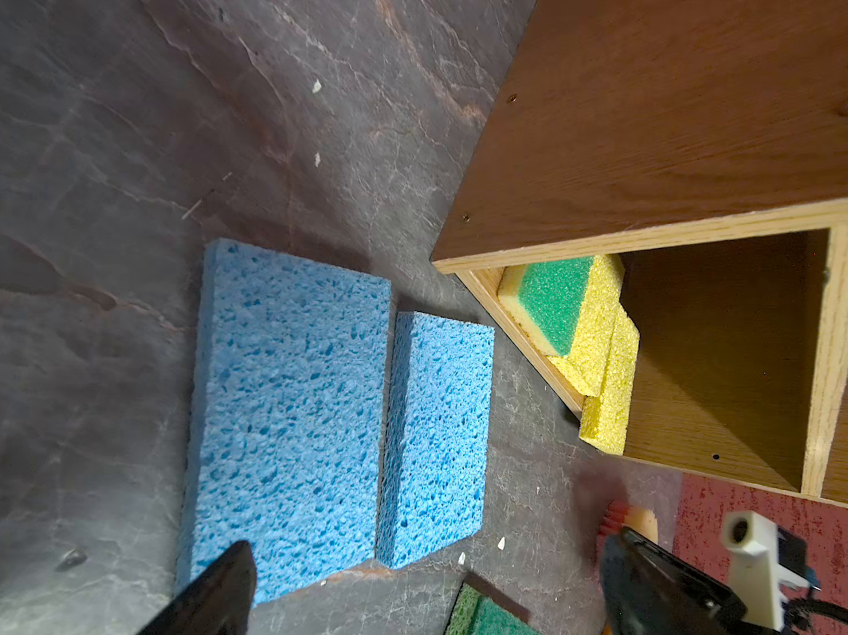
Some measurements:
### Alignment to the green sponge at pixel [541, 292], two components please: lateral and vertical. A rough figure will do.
Right 0.07 m / up 0.00 m.

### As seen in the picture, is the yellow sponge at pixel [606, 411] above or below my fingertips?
Above.

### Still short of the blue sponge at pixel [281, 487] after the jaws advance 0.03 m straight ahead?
Yes.

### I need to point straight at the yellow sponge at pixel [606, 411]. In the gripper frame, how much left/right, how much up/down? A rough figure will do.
Right 0.16 m / down 0.12 m.

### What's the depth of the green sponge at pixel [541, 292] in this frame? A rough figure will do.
0.24 m.

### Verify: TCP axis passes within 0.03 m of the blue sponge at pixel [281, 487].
No.

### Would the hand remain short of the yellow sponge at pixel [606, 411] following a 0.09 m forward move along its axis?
Yes.

